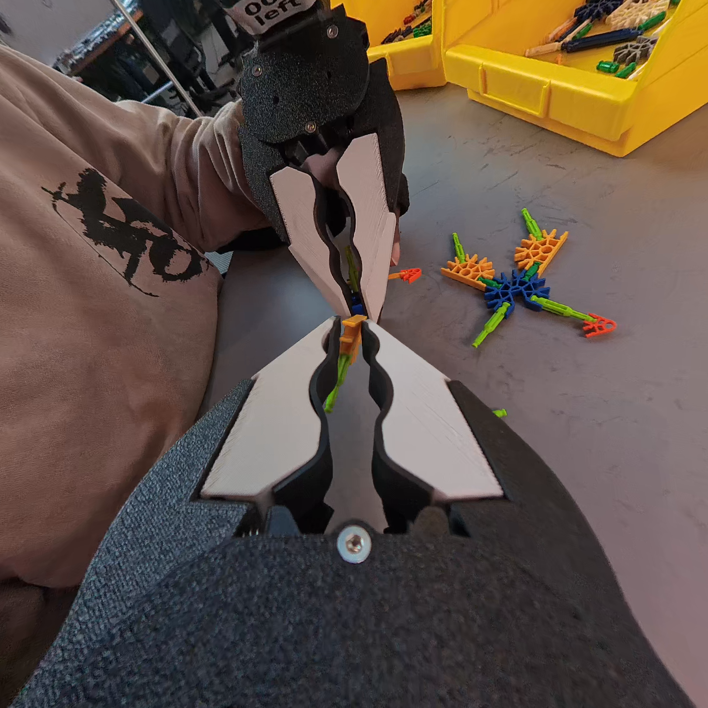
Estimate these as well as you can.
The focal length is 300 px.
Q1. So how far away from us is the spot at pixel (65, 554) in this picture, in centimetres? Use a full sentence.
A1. The spot at pixel (65, 554) sits 21.7 centimetres from the camera.

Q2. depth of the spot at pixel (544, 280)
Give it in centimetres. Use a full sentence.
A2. The spot at pixel (544, 280) is at a depth of 19.3 centimetres.

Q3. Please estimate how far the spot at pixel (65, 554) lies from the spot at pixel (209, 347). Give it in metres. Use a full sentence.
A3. The real-world distance between the spot at pixel (65, 554) and the spot at pixel (209, 347) is approximately 0.187 metres.

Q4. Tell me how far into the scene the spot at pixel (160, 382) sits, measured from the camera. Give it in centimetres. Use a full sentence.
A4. In camera coordinates, the spot at pixel (160, 382) has a depth of 25.6 centimetres.

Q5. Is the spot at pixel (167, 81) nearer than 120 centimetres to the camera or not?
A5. No

